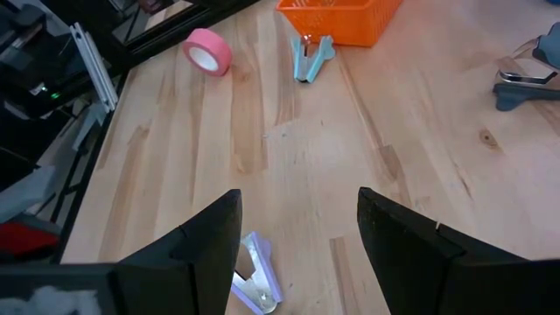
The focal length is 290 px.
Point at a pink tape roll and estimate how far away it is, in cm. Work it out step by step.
Location: (206, 51)
Opposite edges: (189, 35), (227, 67)
Apparent size = √((227 - 189)² + (67 - 35)²) = 50 px
Real size ≈ 6.1 cm
Depth = focal length × real size / apparent size = 290 × 6.1 / 50 = 35.4 cm
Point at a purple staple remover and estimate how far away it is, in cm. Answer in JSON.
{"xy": [255, 290], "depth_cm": 20.1}
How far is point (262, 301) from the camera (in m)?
0.198
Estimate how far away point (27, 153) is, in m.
2.386
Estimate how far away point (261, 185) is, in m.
0.266
